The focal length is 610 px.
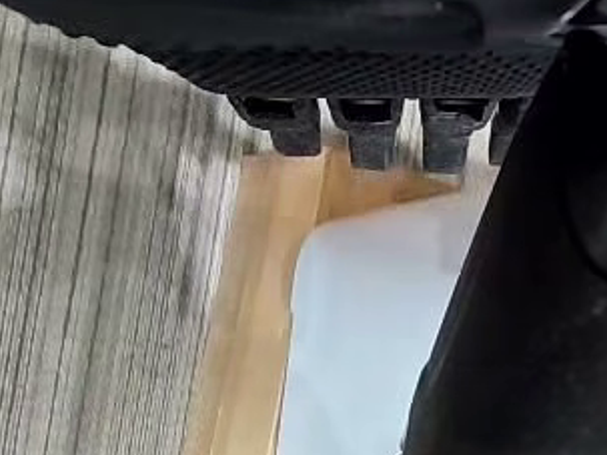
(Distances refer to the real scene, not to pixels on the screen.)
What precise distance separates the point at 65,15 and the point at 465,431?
0.240 feet

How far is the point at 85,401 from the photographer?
57.7cm

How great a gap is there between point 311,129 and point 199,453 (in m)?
0.499

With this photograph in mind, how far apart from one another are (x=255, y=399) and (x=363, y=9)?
0.485m

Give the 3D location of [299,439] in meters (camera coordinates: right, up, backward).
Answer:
(-0.001, -0.150, -0.445)

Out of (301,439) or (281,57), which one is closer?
(281,57)

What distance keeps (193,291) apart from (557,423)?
54.5 centimetres

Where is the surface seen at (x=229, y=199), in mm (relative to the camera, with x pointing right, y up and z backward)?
(-68, 27, -604)

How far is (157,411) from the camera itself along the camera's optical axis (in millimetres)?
602

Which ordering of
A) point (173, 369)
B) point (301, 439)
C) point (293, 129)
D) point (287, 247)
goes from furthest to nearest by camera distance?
point (173, 369), point (287, 247), point (301, 439), point (293, 129)

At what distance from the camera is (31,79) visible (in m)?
0.532

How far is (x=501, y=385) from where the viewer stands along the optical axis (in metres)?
0.078

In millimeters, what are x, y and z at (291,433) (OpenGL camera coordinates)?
(-7, -150, -458)

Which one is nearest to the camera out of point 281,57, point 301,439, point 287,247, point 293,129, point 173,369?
point 281,57

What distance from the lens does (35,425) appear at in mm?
566

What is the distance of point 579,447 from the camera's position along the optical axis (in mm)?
74

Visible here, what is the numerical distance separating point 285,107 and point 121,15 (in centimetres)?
7.1

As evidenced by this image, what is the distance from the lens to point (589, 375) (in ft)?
0.228

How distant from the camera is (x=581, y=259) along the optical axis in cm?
6.5

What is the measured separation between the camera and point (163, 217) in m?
0.582

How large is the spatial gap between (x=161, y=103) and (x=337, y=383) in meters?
0.305

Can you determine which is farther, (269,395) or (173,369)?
(173,369)
